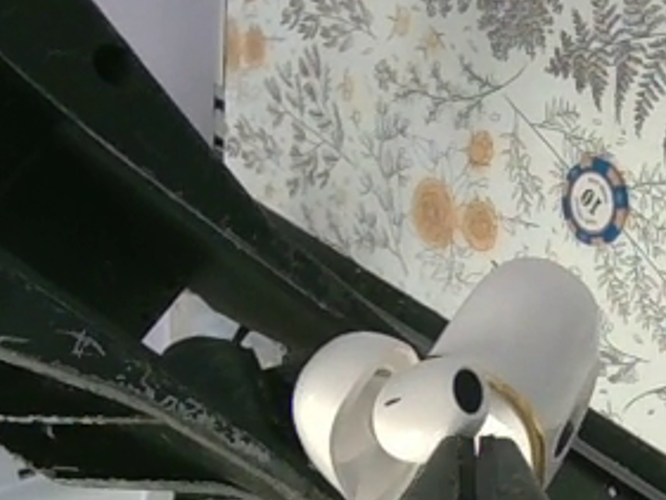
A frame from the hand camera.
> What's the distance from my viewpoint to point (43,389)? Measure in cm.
Estimated at 19.9 centimeters.
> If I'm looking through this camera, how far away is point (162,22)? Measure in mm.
That's 832 millimeters.
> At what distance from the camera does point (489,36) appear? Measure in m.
Its depth is about 0.514 meters.
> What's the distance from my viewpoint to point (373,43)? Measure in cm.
60.3 centimeters, roughly.
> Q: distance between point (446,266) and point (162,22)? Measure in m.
Estimated: 0.374 meters.
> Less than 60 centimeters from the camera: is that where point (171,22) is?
Nope
